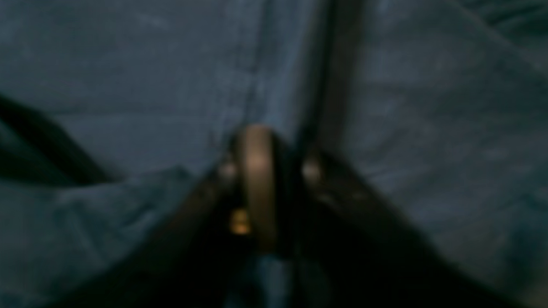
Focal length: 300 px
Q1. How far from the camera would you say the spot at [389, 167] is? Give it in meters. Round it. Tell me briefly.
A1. Relative to the camera, the spot at [389, 167] sits at a depth of 0.12 meters.

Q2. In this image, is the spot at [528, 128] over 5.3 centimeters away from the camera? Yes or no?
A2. Yes.

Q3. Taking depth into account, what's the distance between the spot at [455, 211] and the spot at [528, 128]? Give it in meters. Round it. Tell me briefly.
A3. The spot at [455, 211] and the spot at [528, 128] are 0.04 meters apart.

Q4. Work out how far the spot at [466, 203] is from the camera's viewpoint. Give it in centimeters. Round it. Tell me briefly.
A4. The spot at [466, 203] is at a depth of 12 centimeters.

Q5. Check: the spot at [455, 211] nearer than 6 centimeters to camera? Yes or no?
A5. No.

